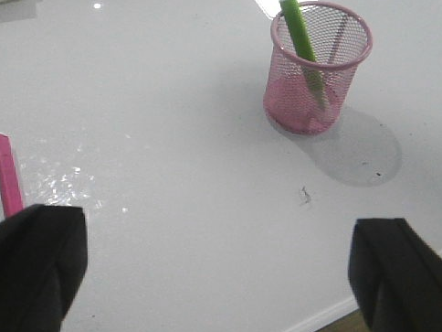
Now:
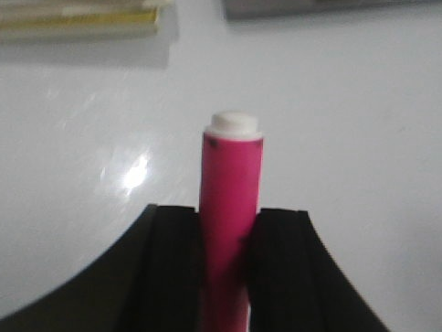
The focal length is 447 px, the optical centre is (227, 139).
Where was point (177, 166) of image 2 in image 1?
[56, 71]
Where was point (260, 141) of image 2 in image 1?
moved
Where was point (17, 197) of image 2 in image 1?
out of view
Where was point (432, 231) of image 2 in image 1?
[232, 71]
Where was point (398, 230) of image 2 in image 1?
[211, 75]
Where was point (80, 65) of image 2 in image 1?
out of view
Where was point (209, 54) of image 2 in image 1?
[66, 4]
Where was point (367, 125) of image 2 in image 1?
[184, 25]
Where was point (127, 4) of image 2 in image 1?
out of view
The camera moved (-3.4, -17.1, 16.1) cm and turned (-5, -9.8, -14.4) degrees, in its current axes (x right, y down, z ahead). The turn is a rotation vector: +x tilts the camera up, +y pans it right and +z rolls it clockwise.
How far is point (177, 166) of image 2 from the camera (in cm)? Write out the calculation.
Same point in image 1: (56, 71)
Lens distortion: small
Corrected for the turn = (56, 71) rotated by (5, 9.8, 14.4) degrees = (162, 4)
Shift in y = 4 - 166 = -162 px
Pixels from centre = 4 - 139 = -135 px
Depth = (focal length × move down - pixels from centre × move ahead) / shift = (447 × (-17.1) - (-135) × 16.1) / (-162) = (-7643.7 - (-2173.5)) / (-162) = -5470.2 / (-162) = 33.8 cm
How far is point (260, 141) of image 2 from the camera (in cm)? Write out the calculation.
Same point in image 1: it moved, so can't triangulate
Estimated depth ≈ 10.5 cm
